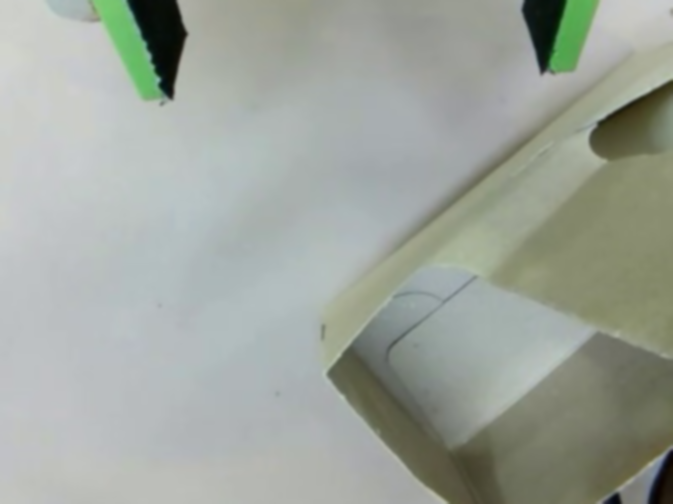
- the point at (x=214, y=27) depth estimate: 9 inches
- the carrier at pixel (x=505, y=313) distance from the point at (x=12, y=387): 8 inches
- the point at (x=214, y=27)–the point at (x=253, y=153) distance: 2 inches
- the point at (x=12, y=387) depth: 9 inches
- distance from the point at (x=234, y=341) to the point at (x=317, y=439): 2 inches
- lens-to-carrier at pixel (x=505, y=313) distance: 10 inches
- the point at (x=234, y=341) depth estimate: 10 inches
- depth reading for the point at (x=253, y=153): 9 inches
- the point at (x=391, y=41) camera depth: 9 inches
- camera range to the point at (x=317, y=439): 10 inches
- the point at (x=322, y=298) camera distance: 10 inches
